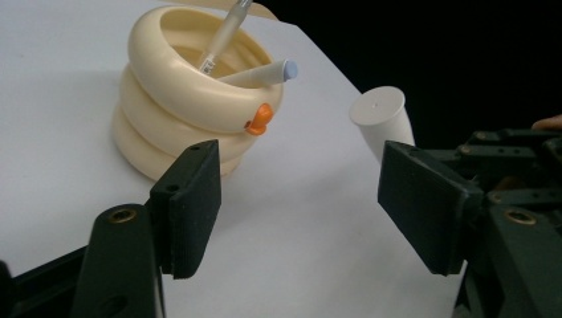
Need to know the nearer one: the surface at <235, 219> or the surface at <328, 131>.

surface at <235, 219>

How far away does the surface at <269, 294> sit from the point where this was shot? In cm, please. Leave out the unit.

20.5

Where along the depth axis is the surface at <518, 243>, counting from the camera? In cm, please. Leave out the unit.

6.1

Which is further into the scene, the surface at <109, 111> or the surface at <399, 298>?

surface at <399, 298>

